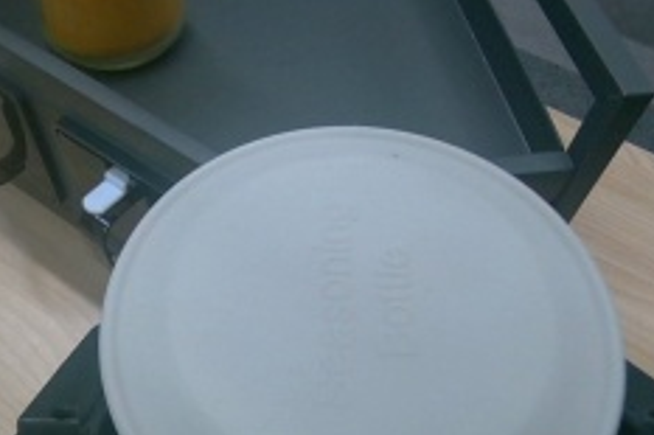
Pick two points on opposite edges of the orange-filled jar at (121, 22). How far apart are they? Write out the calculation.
Physical span: about 5.6 cm
Opposite edges: (43, 22), (181, 22)
Span in the image = 181 - 43 = 138 px
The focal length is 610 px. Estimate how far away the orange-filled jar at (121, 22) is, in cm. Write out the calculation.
Depth = focal length * physical span / span in the image = 610 * 5.6 / 138 = 24.8 cm
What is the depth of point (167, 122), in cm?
25.0
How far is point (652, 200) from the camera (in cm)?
39.2
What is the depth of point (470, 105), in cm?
26.1
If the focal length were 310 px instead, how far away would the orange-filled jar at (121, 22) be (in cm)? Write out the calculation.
Depth = focal length * physical span / span in the image = 310 * 5.6 / 138 = 12.6 cm
